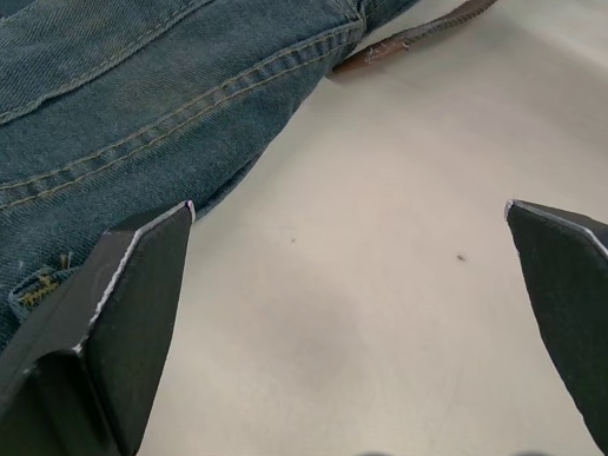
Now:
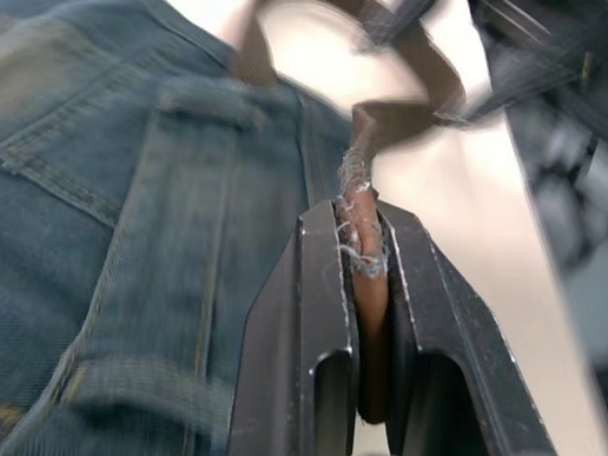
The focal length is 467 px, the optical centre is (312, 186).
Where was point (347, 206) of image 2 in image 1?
moved
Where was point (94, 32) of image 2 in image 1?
out of view
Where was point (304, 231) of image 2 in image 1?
moved
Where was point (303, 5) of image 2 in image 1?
out of view
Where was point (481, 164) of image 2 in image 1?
out of view
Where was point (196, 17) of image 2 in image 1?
out of view
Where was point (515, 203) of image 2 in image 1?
out of view
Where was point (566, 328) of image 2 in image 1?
out of view
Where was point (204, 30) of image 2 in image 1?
out of view
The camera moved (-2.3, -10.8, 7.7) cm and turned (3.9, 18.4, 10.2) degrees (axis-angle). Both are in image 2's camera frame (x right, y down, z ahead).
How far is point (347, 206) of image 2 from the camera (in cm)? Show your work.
Match in image 1: it moved, so can't triangulate
Estimated depth ~ 8.2 cm
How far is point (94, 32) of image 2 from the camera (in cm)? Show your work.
Match in image 1: out of view, so can't triangulate
Estimated depth ~ 25.8 cm
